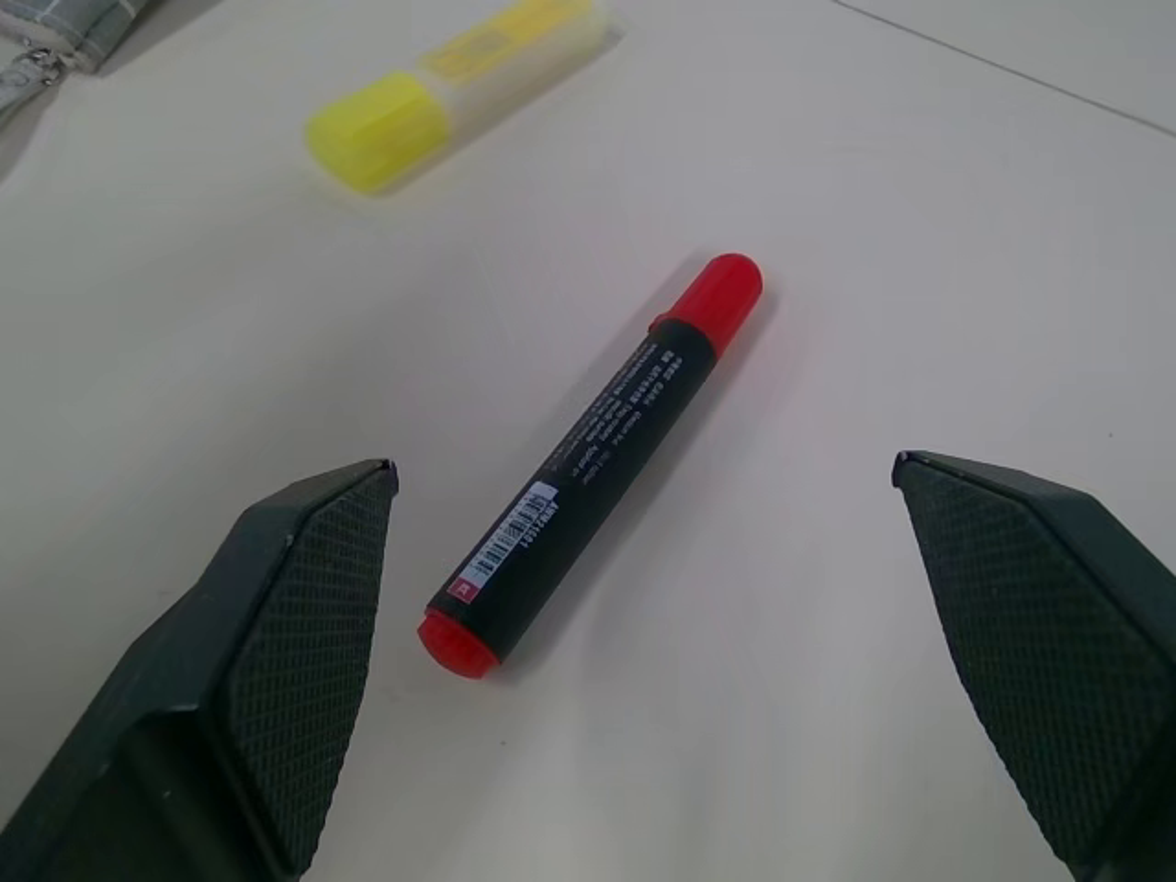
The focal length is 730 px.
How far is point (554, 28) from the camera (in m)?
0.247
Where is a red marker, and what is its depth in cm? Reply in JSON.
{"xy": [487, 605], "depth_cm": 14.1}
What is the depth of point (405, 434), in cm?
16.9
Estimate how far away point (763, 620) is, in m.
0.146
